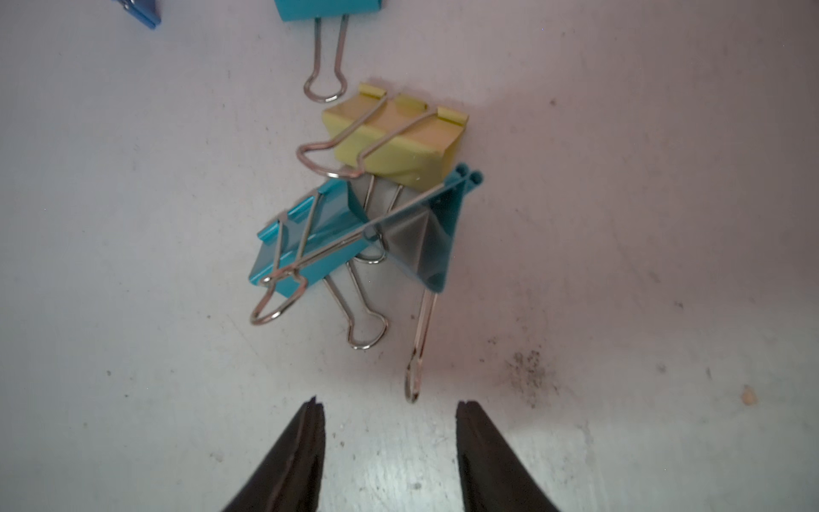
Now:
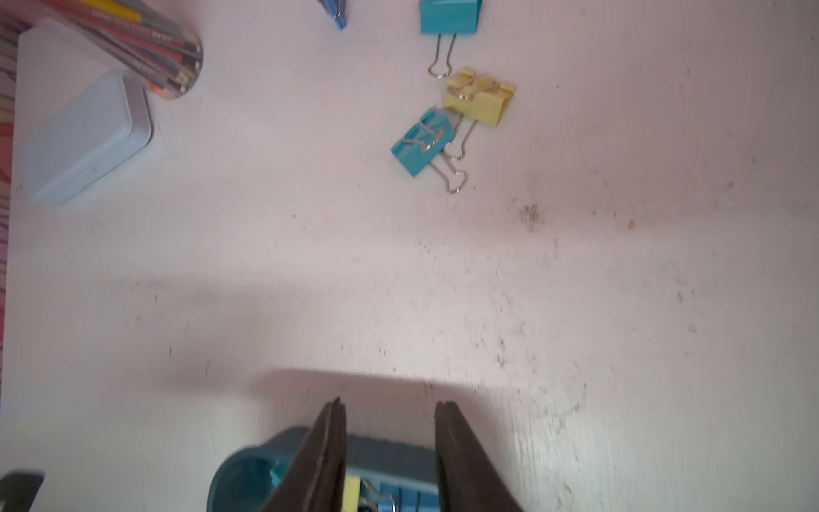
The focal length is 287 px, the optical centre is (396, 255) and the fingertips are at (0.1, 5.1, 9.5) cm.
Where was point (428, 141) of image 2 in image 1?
[311, 248]
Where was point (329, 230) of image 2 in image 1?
[167, 400]
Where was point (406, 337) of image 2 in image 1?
out of view
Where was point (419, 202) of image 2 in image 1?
[316, 348]
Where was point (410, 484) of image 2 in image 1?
out of view
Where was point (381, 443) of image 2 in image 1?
out of view
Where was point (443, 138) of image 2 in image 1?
[343, 234]
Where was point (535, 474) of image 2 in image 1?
out of view
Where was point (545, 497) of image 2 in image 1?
out of view
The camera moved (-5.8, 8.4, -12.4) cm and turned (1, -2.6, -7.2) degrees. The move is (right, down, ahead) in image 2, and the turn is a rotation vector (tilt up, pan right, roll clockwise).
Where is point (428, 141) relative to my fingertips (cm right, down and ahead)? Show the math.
Same point in image 1: (311, 248)
Lens distortion: small
With the camera's turn undone = (311, 248) rotated by (-1, 2.6, 7.2) degrees = (326, 243)
Disparity in x = 326 - 428 = -102 px
Pixels from centre = 326 - 396 = -70 px
Depth = (focal length × move right - pixels from centre × move ahead) / disparity = (287 × (-5.8) - (-70) × (-12.4)) / (-102) = (-1664.6 - 868) / (-102) = -2532.6 / (-102) = 24.8 cm
Right of the camera ≈ 2.8 cm
Down from the camera ≈ -9.3 cm
From the fingertips = (right, down, depth) - fingertips = (2.8, -9.3, 24.8) - (0.1, 5.1, 9.5) = (2.7, -14.4, 15.3) cm
Is that point where the fingertips would close? no
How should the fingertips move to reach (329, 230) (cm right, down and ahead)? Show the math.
Same point in image 1: (167, 400)
Lens distortion: small
With the camera's turn undone = (167, 400) rotated by (-1, 2.6, 7.2) degrees = (170, 373)
Disparity in x = 170 - 329 = -159 px
Pixels from centre = 170 - 396 = -226 px
Depth = (focal length × move right - pixels from centre × move ahead) / disparity = (287 × (-5.8) - (-226) × (-12.4)) / (-159) = (-1664.6 - 2802.4) / (-159) = -4467 / (-159) = 28.1 cm
Right of the camera ≈ -6.5 cm
Down from the camera ≈ -2.3 cm
From the fingertips = (right, down, depth) - fingertips = (-6.5, -2.3, 28.1) - (0.1, 5.1, 9.5) = (-6.6, -7.4, 18.6) cm
Is that point where the fingertips would close? no
